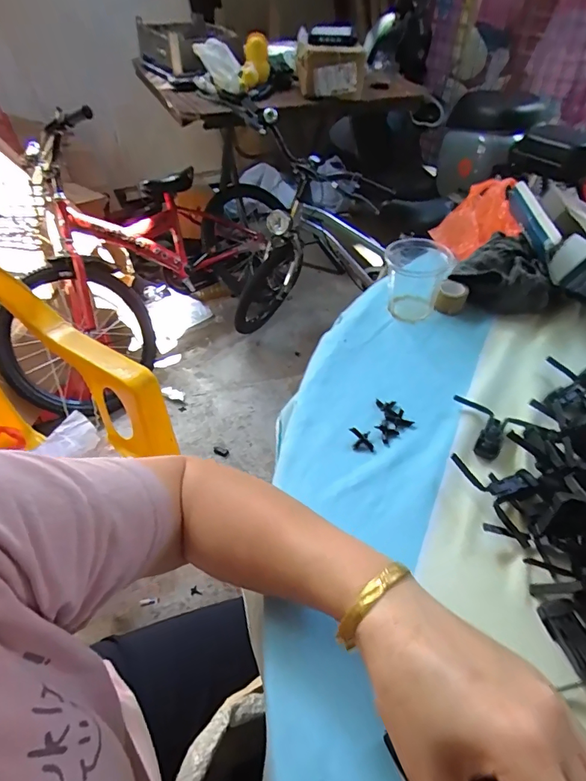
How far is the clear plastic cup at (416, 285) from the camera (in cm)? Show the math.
Edge pixels: (413, 237), (413, 323)
True span ≈ 9.9 cm
Span in pixels = 323 − 237 = 86 px
Focal length ≈ 440 px
Distance = focal length × true span / span in pixels = 440 × 9.9 / 86 = 50.7 cm
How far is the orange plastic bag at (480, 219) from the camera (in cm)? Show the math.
Edge pixels: (432, 239), (515, 181)
True span ≈ 14.4 cm
Span in pixels = √((515 − 432)² + (239 − 181)²) = 101 px
Distance = focal length × true span / span in pixels = 440 × 14.4 / 101 = 62.7 cm
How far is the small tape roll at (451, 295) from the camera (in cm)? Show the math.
Edge pixels: (457, 281), (446, 314)
True span ≈ 4.1 cm
Span in pixels = √((457 − 446)² + (314 − 281)²) = 35 px
Distance = focal length × true span / span in pixels = 440 × 4.1 / 35 = 51.5 cm
